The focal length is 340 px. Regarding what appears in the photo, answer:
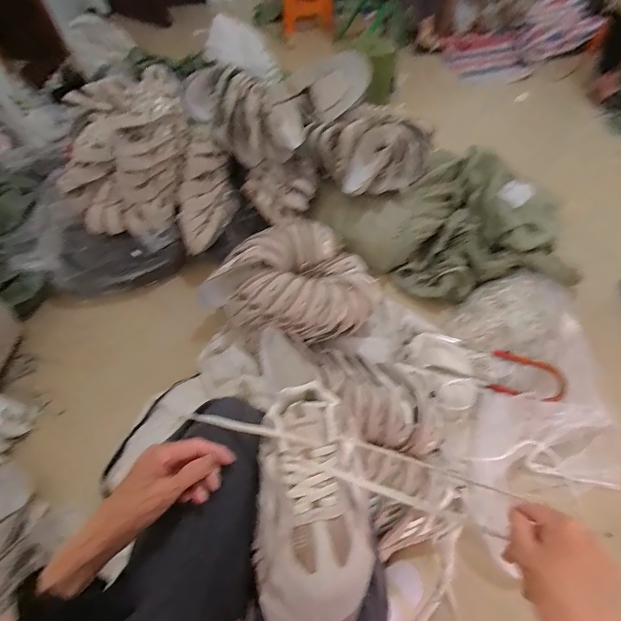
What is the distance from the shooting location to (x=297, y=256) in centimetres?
99.2

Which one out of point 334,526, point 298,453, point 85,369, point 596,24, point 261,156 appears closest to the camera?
point 334,526

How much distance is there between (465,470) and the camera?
2.365 ft

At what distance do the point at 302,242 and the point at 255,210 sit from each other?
0.880ft

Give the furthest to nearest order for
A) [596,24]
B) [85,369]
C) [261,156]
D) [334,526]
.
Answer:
[596,24] > [261,156] > [85,369] > [334,526]

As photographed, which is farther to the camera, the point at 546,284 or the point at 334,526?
the point at 546,284

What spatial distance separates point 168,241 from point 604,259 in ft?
4.74

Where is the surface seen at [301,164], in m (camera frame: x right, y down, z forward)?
(-0.031, -0.509, 1.204)

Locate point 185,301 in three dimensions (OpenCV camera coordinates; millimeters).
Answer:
(-393, -28, 1082)

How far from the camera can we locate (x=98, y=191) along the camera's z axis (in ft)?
3.22

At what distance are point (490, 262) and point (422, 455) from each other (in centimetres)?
59.7

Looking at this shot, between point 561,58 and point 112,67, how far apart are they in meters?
2.36

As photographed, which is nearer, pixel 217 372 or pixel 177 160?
pixel 217 372

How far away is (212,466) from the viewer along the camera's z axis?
39.2 cm

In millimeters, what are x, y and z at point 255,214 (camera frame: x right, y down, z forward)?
(-187, -325, 1170)

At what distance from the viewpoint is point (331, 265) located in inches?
39.11

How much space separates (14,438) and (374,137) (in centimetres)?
126.5

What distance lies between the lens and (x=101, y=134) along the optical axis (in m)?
1.00

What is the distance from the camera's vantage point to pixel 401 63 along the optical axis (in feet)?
7.02

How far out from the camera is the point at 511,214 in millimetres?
1090

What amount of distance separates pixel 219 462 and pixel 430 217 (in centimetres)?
96.2

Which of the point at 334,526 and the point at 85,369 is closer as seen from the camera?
the point at 334,526

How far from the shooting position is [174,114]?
1015 mm
